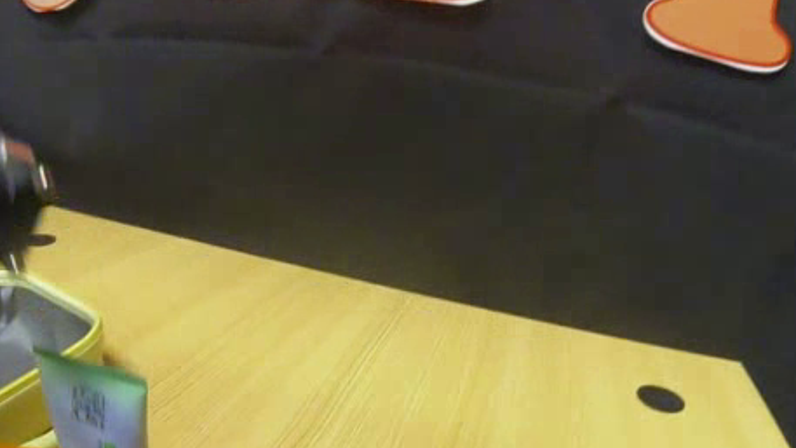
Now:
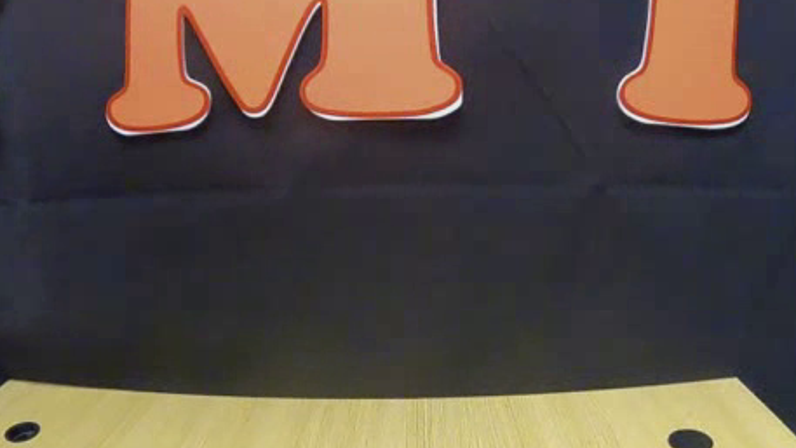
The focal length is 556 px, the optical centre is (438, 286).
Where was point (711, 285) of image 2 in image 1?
[722, 236]
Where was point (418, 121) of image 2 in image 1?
[447, 6]
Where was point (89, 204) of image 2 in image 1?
[158, 49]
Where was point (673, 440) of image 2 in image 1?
[642, 392]
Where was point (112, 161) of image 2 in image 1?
[184, 9]
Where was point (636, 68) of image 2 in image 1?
out of view
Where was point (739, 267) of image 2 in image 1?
[756, 225]
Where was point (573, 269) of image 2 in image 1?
[575, 181]
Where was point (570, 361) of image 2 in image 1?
[556, 284]
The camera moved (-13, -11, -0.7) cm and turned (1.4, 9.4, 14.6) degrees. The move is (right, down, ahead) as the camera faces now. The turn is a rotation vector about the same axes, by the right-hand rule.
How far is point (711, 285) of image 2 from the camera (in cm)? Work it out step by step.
Match in image 1: (722, 236)
Lens distortion: too large to triangulate
Depth ≈ 60.4 cm
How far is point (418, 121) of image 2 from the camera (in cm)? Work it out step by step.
Match in image 1: (447, 6)
Lens distortion: too large to triangulate
Depth ≈ 49.4 cm
